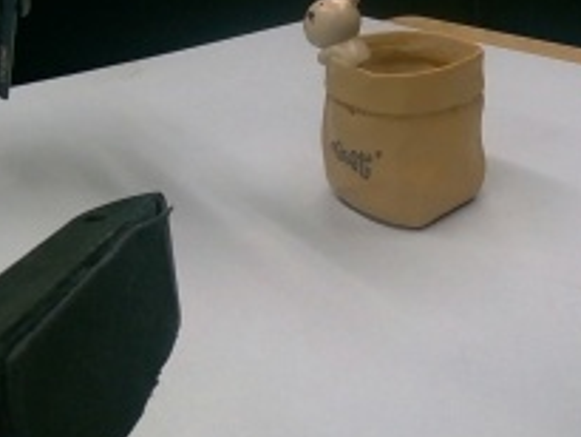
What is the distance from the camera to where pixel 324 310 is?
25.2 centimetres

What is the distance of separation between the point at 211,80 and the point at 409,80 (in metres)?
0.323

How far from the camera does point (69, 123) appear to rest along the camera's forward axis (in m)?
0.490

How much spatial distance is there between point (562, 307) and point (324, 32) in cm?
15.9

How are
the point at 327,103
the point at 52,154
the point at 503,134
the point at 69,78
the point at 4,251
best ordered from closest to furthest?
the point at 327,103
the point at 4,251
the point at 503,134
the point at 52,154
the point at 69,78

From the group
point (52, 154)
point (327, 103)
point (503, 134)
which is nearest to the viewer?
point (327, 103)

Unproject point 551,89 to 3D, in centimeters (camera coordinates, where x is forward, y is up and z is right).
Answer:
(43.0, 9.6, 19.4)

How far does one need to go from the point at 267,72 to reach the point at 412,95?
1.032 ft

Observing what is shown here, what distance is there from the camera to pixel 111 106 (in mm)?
516

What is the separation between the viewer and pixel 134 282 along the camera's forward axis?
79mm

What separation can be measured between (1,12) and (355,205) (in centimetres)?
17.0

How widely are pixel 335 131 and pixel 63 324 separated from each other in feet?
0.789

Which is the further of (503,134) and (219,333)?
(503,134)

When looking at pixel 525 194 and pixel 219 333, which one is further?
pixel 525 194

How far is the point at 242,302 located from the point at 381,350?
66mm

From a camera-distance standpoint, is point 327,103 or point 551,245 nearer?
point 551,245

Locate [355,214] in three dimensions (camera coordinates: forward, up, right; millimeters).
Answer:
(315, 2, 34)

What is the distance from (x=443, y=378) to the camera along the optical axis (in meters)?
0.210

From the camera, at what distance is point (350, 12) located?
27.8cm

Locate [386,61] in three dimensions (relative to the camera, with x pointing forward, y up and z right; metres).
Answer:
(0.317, 0.083, 0.051)

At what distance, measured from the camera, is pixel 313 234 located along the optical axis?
1.000 feet

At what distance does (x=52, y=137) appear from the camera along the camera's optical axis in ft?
1.543

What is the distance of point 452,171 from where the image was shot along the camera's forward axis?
0.281m
